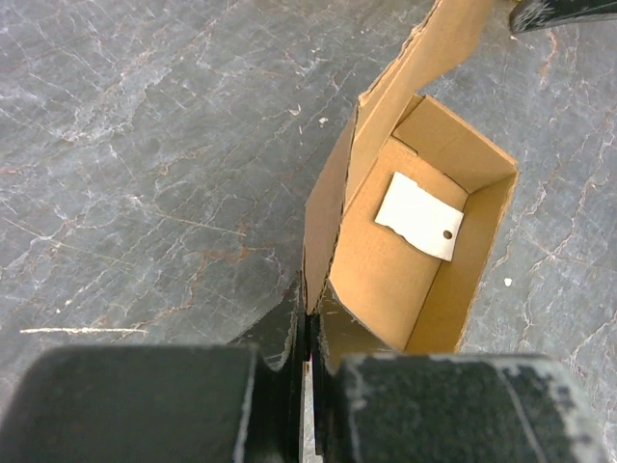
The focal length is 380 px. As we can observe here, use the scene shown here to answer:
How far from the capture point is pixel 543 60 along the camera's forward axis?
419mm

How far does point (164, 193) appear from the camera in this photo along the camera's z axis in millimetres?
267

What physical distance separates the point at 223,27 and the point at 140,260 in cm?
21.7

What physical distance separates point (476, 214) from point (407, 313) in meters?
0.096

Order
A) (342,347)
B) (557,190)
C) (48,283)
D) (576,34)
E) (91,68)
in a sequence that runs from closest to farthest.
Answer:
(342,347), (48,283), (91,68), (557,190), (576,34)

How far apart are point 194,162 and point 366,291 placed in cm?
15.8

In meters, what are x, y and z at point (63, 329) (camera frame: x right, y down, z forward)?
(-0.151, 0.058, 0.225)

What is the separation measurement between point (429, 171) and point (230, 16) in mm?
222

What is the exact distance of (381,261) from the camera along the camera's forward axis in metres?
0.279

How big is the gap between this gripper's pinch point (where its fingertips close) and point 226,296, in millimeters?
121

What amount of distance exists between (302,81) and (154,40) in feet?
0.411

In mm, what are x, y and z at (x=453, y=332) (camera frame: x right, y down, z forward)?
(87, 63, 237)

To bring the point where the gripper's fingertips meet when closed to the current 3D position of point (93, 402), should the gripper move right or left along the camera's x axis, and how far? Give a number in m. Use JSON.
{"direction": "left", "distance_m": 0.016}

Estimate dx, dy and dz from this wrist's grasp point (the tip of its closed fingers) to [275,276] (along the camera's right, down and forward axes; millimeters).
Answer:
(-25, 11, 117)

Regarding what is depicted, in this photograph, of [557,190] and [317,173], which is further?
[557,190]

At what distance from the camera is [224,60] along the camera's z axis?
31.7cm

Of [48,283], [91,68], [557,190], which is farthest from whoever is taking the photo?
[557,190]

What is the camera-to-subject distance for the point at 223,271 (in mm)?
259

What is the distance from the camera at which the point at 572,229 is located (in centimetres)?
34.5

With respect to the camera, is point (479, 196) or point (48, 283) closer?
point (48, 283)

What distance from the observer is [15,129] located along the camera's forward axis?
258mm

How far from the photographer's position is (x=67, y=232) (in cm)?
24.3

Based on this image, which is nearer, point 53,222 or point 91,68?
point 53,222

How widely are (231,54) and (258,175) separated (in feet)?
0.382

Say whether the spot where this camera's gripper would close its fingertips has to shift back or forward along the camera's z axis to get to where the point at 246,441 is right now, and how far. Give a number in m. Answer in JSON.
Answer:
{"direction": "back", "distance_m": 0.115}

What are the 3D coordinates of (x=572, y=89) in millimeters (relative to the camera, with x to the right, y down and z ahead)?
(285, -158, 413)

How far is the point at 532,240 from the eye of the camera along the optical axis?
1.081 ft
